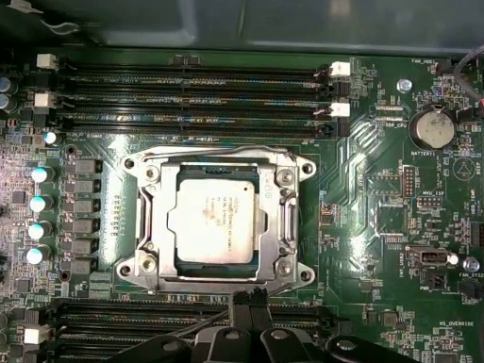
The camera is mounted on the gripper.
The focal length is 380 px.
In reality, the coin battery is 23 mm wide.
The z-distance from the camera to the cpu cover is 191 mm.
